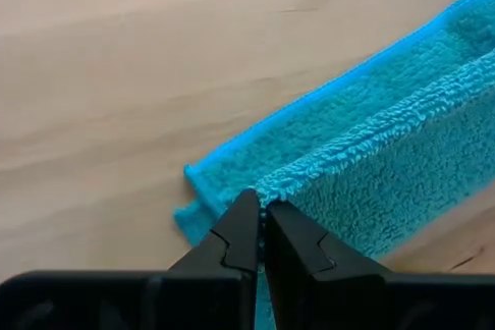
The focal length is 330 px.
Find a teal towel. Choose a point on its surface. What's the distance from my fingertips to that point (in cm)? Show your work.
Where the fingertips would meet: pixel (265, 207), depth ~ 11.0 cm
Teal towel: pixel (378, 151), depth ~ 13.8 cm
Forward = object depth - fingertip depth = 13.8 - 11.0 = 2.8 cm
Right of the fingertips ~ 5.0 cm
Down from the fingertips ~ -1.9 cm
Total distance = sqrt(forward**2 + right**2 + down**2) = sqrt(2.8**2 + 5.0**2 + (-1.9)**2) = 6.0 cm
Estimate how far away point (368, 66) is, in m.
0.161
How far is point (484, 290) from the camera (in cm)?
3.5
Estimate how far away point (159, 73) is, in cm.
15.2
